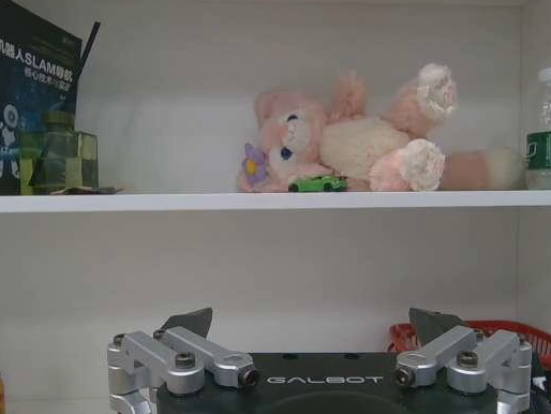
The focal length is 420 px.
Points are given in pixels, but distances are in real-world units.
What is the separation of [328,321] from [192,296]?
24.0 centimetres

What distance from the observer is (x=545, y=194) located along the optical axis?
0.496m

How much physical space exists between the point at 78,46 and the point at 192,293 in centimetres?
44.4

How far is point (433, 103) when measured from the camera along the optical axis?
0.536m

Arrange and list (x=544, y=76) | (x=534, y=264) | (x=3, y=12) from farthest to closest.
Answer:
(x=534, y=264)
(x=544, y=76)
(x=3, y=12)

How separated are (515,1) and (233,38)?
0.483 meters

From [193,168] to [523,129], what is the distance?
577mm

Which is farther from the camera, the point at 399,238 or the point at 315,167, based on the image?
the point at 399,238

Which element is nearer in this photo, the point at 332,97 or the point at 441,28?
the point at 332,97

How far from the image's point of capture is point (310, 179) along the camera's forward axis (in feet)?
1.886

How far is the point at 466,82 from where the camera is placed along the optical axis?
28.70 inches

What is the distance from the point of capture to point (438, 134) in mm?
730

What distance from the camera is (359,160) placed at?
59.9cm

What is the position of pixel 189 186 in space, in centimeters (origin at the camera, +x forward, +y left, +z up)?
(71.9, 14.5, 3.5)

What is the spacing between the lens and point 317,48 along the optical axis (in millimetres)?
719

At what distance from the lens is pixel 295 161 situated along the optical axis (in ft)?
2.078

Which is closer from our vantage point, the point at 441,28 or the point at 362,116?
the point at 362,116

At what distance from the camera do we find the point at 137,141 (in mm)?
715

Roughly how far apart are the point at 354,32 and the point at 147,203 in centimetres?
46.9

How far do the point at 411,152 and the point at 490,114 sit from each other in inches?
12.88

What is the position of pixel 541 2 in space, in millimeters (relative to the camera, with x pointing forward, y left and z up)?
(678, -435, 334)

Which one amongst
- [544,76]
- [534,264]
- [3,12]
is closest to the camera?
[3,12]

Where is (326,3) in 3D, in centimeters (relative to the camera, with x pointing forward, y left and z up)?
(71.2, -8.6, 34.1)
